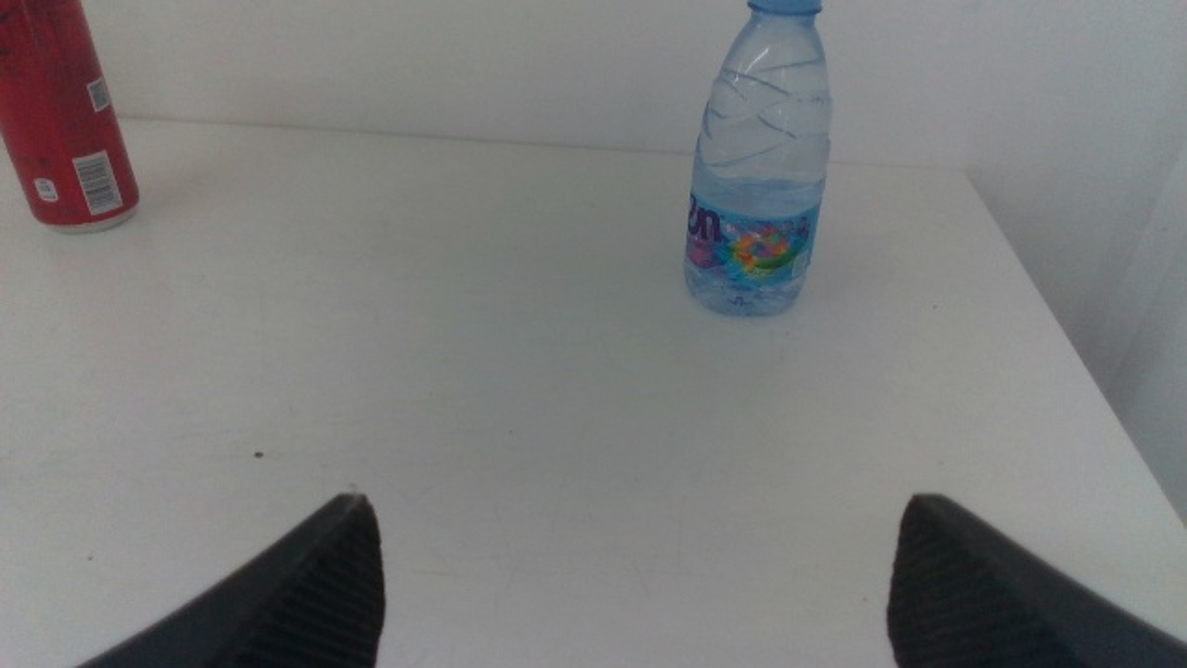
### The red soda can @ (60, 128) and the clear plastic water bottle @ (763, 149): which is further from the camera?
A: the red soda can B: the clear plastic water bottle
A

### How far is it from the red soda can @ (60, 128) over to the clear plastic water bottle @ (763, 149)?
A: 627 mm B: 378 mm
B

